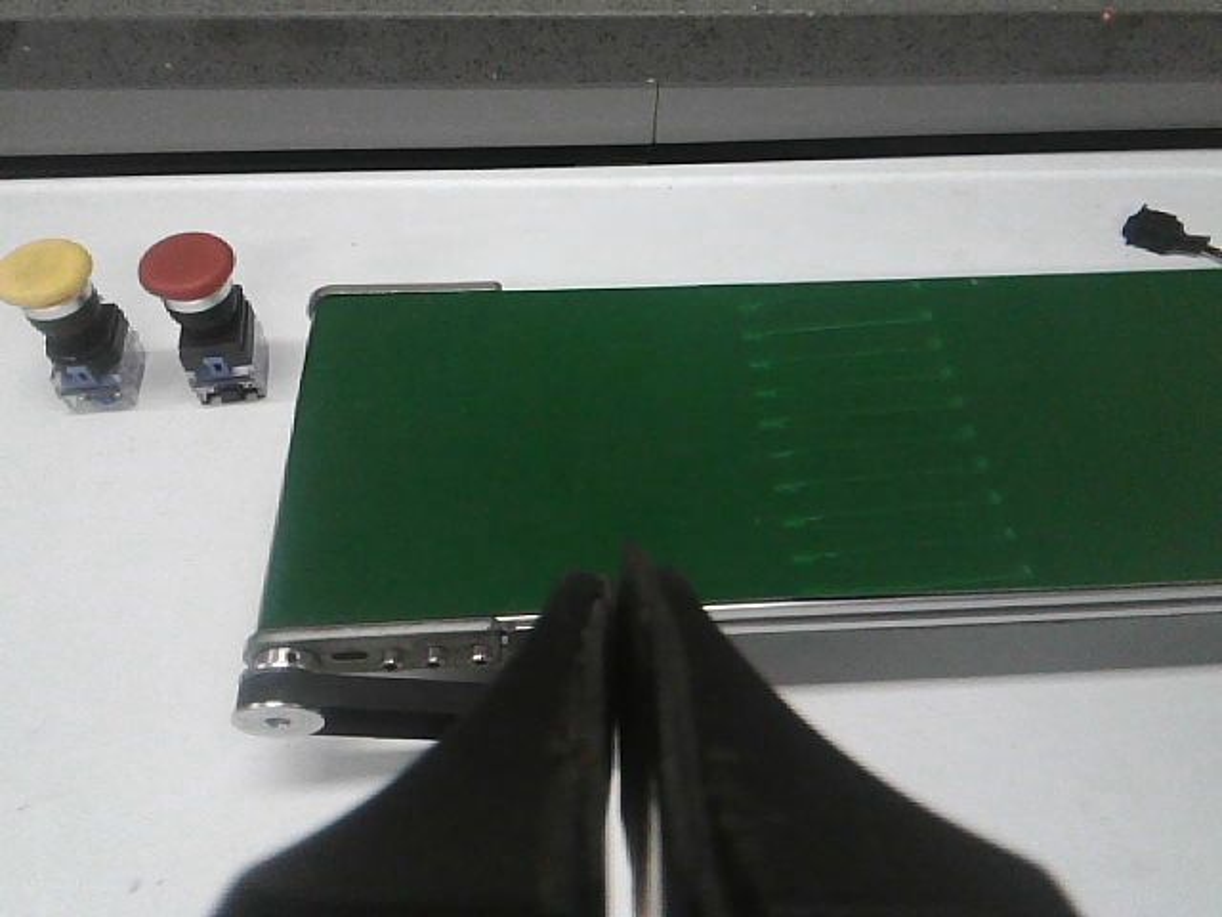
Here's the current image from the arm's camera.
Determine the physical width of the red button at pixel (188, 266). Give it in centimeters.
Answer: approx. 3.7 centimeters
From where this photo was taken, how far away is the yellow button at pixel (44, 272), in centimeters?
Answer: approx. 38.8 centimeters
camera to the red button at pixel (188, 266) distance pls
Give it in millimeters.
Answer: approx. 392 millimeters
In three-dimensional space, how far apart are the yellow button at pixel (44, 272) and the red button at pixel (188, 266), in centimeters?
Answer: approx. 5.7 centimeters
